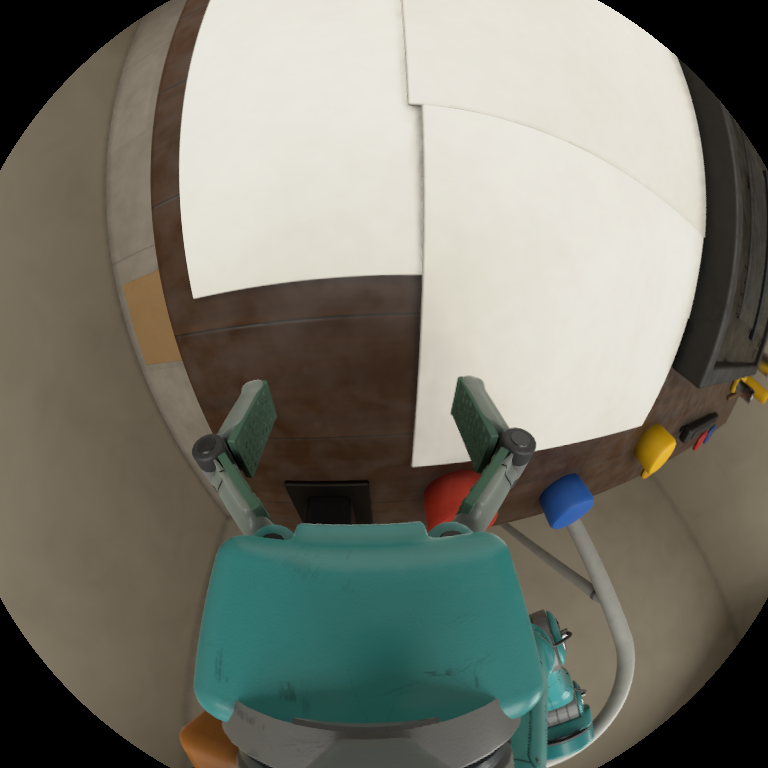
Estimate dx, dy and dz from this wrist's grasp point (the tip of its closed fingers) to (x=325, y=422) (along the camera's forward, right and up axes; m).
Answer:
(0.148, -0.053, -0.036)

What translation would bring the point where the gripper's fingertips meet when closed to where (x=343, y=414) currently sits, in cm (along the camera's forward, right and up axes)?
(14.3, -3.2, -2.6)

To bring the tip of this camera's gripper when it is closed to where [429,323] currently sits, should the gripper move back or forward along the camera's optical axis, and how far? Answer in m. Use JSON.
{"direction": "forward", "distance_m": 0.086}

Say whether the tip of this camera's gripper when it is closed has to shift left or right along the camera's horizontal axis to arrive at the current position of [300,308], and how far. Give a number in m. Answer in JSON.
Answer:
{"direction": "left", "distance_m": 0.062}

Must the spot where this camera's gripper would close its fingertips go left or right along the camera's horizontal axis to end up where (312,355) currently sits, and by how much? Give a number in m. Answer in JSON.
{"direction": "left", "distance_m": 0.056}

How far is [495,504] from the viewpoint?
0.256ft

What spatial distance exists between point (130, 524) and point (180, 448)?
636 mm

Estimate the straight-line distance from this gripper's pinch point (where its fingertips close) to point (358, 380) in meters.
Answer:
0.124

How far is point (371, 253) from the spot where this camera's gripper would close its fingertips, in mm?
123

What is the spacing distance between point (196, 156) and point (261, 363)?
8.42 inches

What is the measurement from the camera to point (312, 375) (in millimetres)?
252

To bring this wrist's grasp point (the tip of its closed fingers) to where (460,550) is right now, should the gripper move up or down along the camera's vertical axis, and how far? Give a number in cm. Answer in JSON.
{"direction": "down", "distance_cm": 2.9}

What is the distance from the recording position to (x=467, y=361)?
0.244 m

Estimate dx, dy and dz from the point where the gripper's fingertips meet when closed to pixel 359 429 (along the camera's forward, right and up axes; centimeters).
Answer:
(15.6, -1.6, -4.4)

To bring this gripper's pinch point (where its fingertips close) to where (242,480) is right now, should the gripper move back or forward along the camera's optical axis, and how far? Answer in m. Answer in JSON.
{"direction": "back", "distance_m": 0.060}

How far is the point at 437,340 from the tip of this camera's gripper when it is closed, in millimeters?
121

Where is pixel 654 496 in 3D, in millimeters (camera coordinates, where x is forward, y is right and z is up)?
(1490, 2740, -1140)

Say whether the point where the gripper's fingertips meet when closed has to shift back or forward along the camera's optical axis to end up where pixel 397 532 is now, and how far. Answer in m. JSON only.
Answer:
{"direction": "back", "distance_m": 0.080}

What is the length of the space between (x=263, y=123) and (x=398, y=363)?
0.254 meters

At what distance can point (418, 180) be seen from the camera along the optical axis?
0.528 ft
